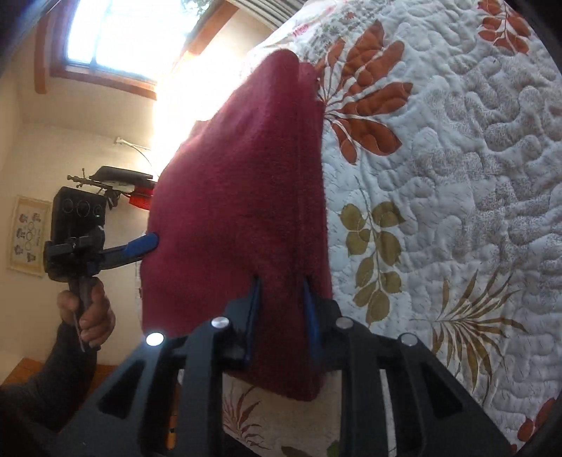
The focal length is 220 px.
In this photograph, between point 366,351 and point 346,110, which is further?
point 346,110

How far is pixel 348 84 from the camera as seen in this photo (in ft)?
0.49

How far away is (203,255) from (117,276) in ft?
8.48

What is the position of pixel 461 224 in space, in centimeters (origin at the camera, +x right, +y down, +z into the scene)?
(12.4, -0.4, 11.1)

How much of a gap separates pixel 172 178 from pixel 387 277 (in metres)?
0.22

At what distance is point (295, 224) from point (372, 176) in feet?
0.24

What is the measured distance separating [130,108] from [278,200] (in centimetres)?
271.3

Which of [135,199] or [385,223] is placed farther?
[135,199]

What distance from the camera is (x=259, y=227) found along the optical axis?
0.13m

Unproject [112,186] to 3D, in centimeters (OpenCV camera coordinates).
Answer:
(-185.8, -48.3, 177.9)

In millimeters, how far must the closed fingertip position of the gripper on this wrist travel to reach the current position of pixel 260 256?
25

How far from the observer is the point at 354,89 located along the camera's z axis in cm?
14.9

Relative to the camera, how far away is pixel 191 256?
169 mm

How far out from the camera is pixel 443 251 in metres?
0.12

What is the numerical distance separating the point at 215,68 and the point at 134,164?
5.397 ft

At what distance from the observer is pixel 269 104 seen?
5.39 inches

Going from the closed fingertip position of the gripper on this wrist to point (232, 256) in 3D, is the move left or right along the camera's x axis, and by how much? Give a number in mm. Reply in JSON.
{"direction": "left", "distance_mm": 35}

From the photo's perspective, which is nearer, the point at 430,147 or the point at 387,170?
the point at 430,147

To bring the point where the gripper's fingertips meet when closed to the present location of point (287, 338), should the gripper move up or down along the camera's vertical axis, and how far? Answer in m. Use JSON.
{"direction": "down", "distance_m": 0.032}

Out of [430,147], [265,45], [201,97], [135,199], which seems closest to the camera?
[430,147]

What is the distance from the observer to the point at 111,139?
2.00 metres

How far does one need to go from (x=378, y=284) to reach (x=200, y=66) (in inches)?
84.50

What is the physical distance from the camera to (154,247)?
206 millimetres

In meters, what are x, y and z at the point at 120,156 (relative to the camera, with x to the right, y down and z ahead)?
(-2.106, -0.960, 2.099)

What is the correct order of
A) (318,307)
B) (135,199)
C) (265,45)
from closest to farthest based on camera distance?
(318,307) → (265,45) → (135,199)

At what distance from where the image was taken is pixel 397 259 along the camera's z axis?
14.6cm

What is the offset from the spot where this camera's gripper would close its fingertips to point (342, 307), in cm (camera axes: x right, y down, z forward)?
(4.3, 2.0, 1.9)
